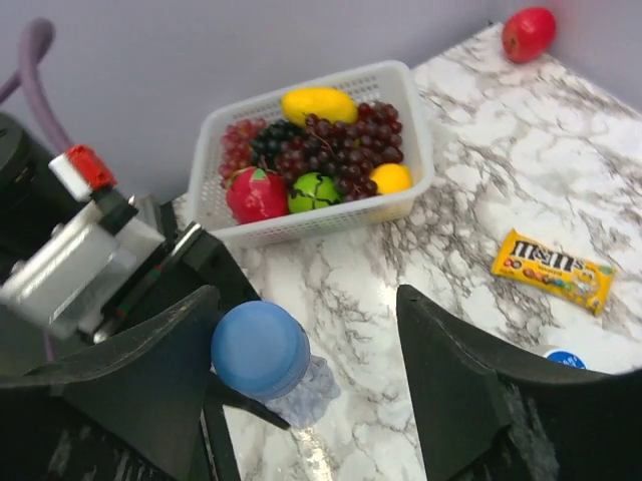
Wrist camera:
Looking through the camera, point x=354, y=396 is about 0.481 metres away.
From the viewpoint of this photo, point x=312, y=58 is 0.684 metres away.
The picture puts point x=422, y=170 at a depth of 0.496 metres.
Between point x=75, y=268 and point x=199, y=144, the object deeper in the scene is point x=199, y=144.
Point x=624, y=135 sits 0.547 metres from the camera.
Relative to the camera, point x=142, y=173 sits at a depth of 0.716 metres.
The distance of point x=312, y=58 from point x=624, y=135 is about 0.494 metres.
